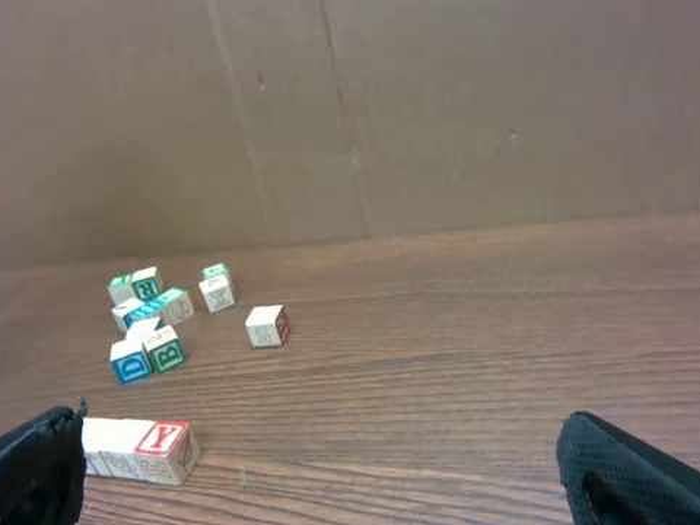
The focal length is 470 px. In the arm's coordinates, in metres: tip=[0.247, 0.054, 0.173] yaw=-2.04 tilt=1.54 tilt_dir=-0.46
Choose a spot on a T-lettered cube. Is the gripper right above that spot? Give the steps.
T-lettered cube: at (267, 321)
Where the gripper would land: below the picture
Error right in the picture ~ -0.100 m
Error up in the picture ~ 0.312 m
Picture right, in the arm's axes = (cos(yaw), sin(yaw)) = (cos(-2.04), sin(-2.04)) = (-0.452, -0.892)
Picture up, in the arm's axes = (-sin(yaw), cos(yaw)) = (0.892, -0.452)
Move = error right * picture right + error up * picture up = -0.100 * (-0.452, -0.892) + 0.312 * (0.892, -0.452) = (0.324, -0.052) m
New position = tip + move = (0.247, 0.054) + (0.324, -0.052) = (0.571, 0.002) m
Distance to move = sqrt(0.324**2 + (-0.052)**2) = 0.328 m
Lined up (within 0.02 m)? 0.328 >= 0.02, so no
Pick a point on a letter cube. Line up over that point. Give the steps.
Letter cube: at (127, 355)
Where the gripper would land: below the picture
Error right in the picture ~ -0.236 m
Error up in the picture ~ 0.294 m
Picture right, in the arm's axes = (cos(yaw), sin(yaw)) = (cos(-2.04), sin(-2.04)) = (-0.452, -0.892)
Picture up, in the arm's axes = (-sin(yaw), cos(yaw)) = (0.892, -0.452)
Move = error right * picture right + error up * picture up = -0.236 * (-0.452, -0.892) + 0.294 * (0.892, -0.452) = (0.369, 0.078) m
New position = tip + move = (0.247, 0.054) + (0.369, 0.078) = (0.616, 0.132) m
Distance to move = sqrt(0.369**2 + 0.078**2) = 0.377 m
Lined up to begin with (within 0.02 m)? 0.377 >= 0.02, so no
